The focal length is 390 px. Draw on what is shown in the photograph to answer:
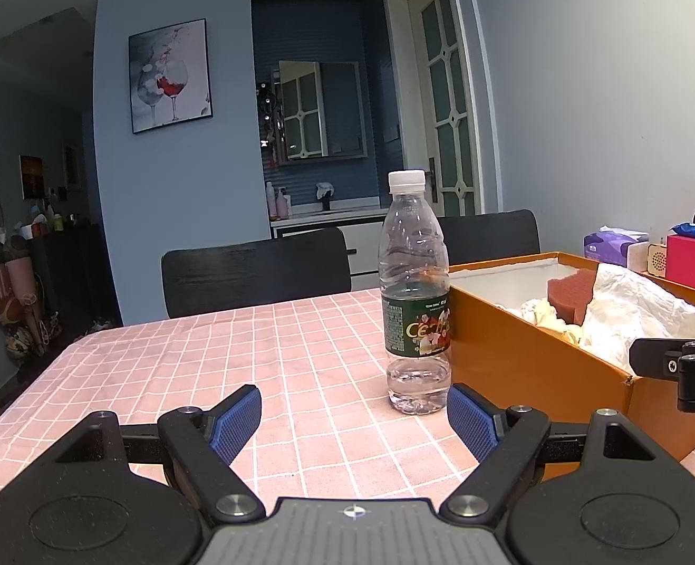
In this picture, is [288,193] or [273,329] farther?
[288,193]

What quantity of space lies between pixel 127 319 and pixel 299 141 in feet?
5.12

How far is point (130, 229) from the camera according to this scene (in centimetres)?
188.3

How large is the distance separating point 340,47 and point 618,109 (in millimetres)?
2159

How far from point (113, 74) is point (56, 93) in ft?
6.44

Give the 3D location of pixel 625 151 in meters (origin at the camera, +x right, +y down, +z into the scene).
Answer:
(0.692, -0.336, 0.768)

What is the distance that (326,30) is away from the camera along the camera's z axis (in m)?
2.34

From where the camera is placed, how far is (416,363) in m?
0.35

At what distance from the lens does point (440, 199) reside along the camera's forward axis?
2.10m

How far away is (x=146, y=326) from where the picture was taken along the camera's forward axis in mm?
722

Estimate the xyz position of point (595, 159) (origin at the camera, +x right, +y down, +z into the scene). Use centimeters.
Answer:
(67.0, -34.3, 88.4)

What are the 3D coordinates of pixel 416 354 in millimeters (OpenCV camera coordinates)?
(62, 63, 343)

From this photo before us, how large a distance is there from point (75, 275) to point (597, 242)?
3461 mm

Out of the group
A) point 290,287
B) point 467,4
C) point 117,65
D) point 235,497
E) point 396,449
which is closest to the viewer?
point 235,497

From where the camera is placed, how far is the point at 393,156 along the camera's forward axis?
7.710 feet

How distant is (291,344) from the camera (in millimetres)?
573

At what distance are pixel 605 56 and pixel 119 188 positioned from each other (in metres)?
2.17

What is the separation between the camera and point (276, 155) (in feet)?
7.99

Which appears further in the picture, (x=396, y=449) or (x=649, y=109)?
(x=649, y=109)

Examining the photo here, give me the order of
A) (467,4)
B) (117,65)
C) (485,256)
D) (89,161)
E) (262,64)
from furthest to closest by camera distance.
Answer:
(89,161), (262,64), (117,65), (467,4), (485,256)

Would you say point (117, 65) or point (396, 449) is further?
point (117, 65)

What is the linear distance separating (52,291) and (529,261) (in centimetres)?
310.7

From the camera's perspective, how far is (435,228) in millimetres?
339
